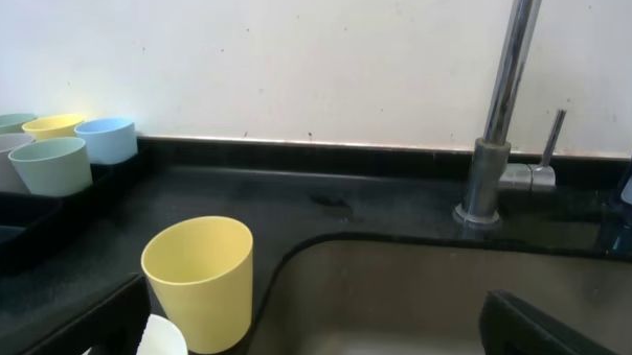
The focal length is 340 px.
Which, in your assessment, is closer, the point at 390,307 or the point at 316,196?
the point at 390,307

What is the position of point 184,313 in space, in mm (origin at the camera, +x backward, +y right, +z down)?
(-227, -88, 91)

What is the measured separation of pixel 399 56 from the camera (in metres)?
0.451

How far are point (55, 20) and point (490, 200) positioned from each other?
0.646 meters

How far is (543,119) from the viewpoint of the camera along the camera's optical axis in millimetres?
465

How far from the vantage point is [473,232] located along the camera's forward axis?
1.299ft

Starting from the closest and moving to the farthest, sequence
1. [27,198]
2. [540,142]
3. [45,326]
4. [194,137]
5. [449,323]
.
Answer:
[45,326]
[449,323]
[27,198]
[540,142]
[194,137]

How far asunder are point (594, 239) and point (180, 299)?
42.6 cm

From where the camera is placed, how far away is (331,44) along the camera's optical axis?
1.499 ft

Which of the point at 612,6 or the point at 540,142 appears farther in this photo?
the point at 540,142

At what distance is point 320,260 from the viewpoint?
0.362m

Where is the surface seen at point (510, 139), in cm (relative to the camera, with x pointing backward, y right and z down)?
(-48.3, 27.4, -5.4)

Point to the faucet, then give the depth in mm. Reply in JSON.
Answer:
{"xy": [503, 102], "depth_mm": 365}

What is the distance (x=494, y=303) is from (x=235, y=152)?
0.481m

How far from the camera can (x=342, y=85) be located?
0.479m

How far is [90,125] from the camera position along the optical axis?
1.647ft

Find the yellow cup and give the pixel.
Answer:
[200,281]

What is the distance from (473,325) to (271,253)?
21.1cm

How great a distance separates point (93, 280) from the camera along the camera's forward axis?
1.112ft
